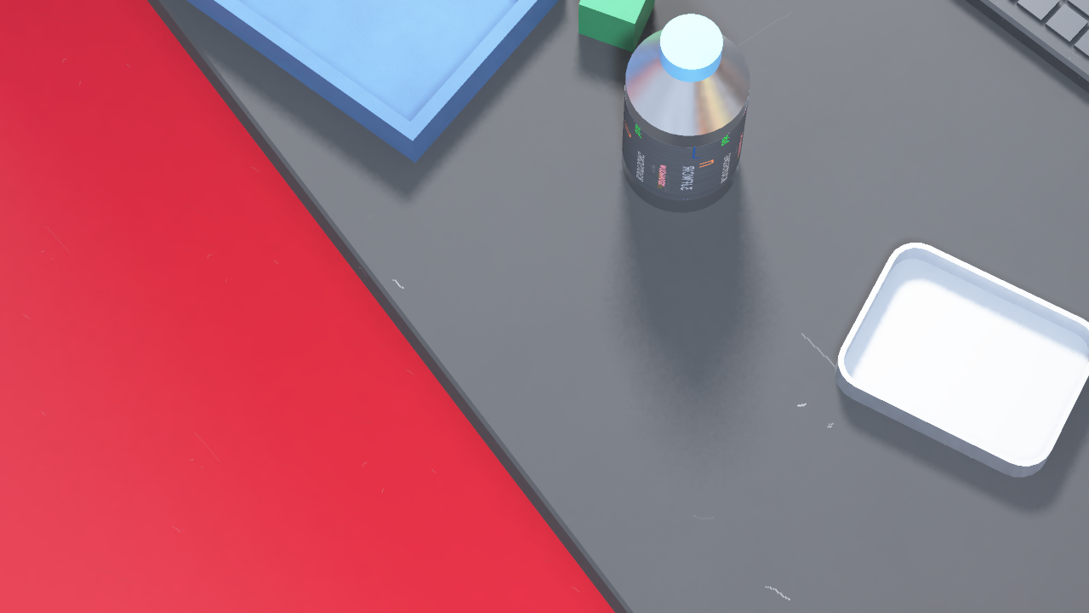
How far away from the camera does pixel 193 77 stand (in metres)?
2.411

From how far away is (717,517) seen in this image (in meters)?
1.309

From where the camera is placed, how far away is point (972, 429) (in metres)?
1.323

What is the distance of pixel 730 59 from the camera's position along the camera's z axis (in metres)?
1.290

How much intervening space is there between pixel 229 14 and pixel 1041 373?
0.460 metres

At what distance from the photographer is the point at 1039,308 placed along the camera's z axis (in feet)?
4.393

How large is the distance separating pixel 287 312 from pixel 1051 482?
1.115 m

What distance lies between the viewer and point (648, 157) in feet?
4.352

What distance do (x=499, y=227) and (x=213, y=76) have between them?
17.9cm

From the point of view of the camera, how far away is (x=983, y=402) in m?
1.329

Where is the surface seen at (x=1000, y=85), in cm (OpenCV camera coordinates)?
(24.1, -11.7, 140.1)

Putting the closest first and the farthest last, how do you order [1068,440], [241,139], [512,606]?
[1068,440], [512,606], [241,139]

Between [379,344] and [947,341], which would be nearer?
[947,341]

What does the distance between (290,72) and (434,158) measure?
0.091m

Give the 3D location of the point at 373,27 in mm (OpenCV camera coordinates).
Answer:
(-91, -148, 1413)

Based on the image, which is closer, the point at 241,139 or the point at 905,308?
the point at 905,308

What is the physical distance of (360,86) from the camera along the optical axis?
4.591 feet

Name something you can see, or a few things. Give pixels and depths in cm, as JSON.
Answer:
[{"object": "bottle", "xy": [684, 115], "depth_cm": 128.5}]
